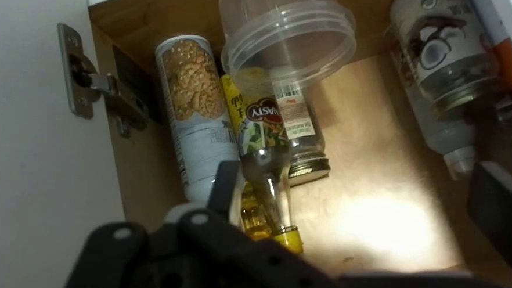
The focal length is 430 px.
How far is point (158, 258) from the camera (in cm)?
11.0
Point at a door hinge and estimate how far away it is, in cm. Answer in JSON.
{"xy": [83, 77], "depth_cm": 29.1}
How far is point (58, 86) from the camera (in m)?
0.257
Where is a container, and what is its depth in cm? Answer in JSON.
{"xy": [284, 19], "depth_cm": 31.4}
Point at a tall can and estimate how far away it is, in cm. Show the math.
Position in the image: (194, 100)
Endpoints: (169, 124), (227, 111)
Span in the image = √((227 - 169)² + (124 - 111)²) = 59 px
True span ≈ 5.5 cm
Depth = focal length × true span / span in the image = 430 × 5.5 / 59 = 40.1 cm
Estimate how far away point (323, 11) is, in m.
0.322
